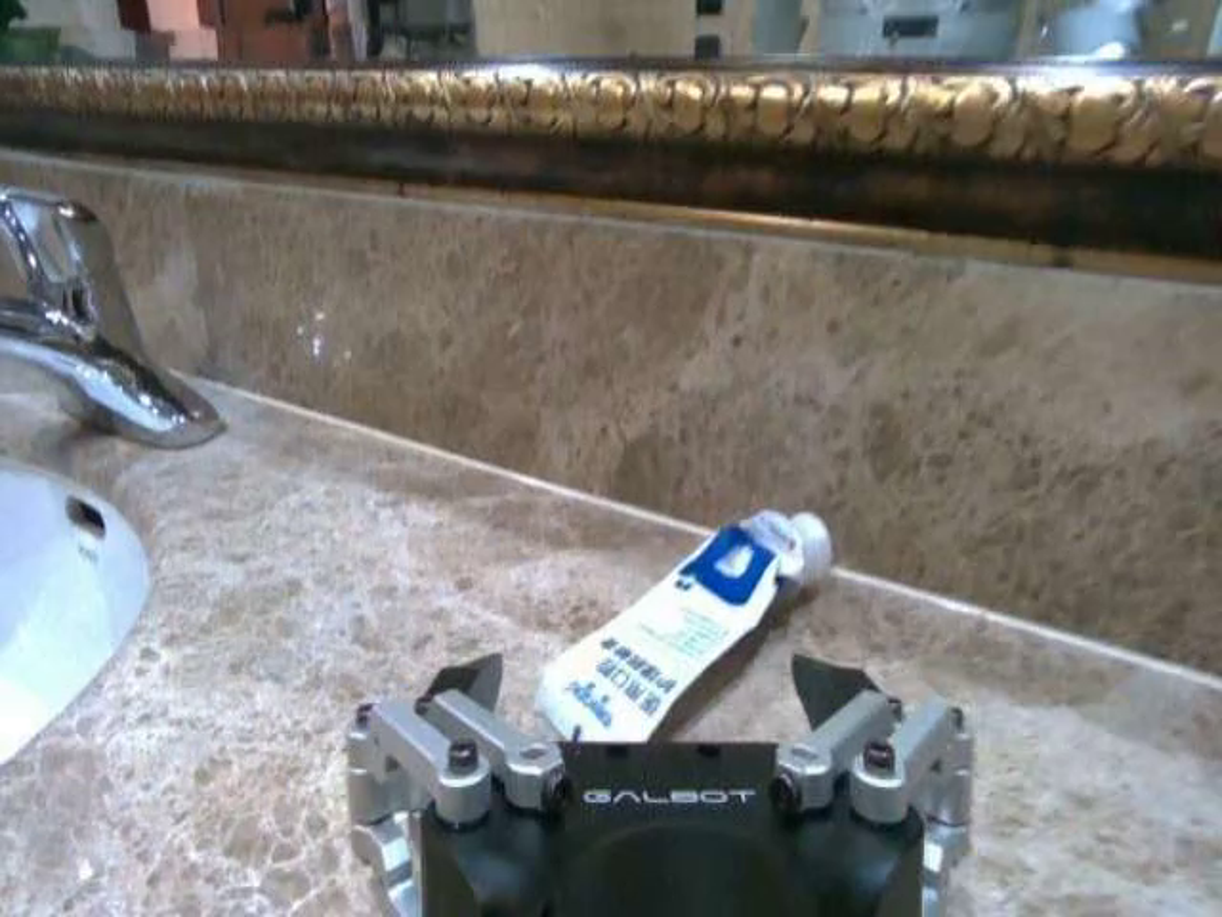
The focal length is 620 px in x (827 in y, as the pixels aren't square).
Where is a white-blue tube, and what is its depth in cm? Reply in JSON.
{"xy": [669, 640], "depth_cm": 24.8}
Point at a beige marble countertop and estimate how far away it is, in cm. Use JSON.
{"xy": [289, 633], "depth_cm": 27.7}
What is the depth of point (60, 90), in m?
0.476
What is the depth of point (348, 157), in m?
0.391
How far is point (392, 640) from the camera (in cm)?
27.4
